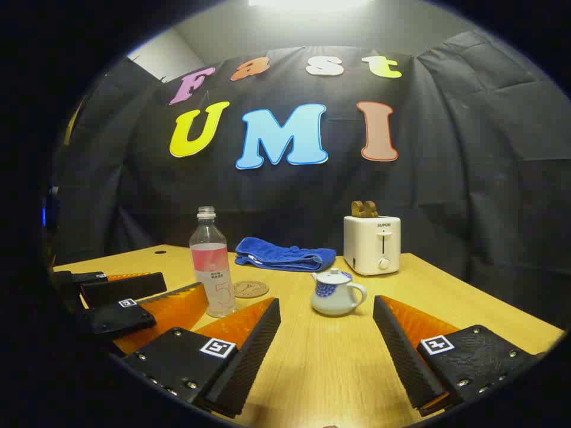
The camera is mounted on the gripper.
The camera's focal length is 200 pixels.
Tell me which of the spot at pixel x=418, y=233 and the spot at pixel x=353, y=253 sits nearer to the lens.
the spot at pixel x=353, y=253
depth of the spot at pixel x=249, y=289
approx. 385 millimeters
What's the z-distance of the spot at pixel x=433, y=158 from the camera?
approx. 567 millimeters
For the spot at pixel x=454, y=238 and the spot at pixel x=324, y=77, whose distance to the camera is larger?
the spot at pixel x=324, y=77
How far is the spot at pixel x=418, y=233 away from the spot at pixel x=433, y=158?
approx. 363 millimeters
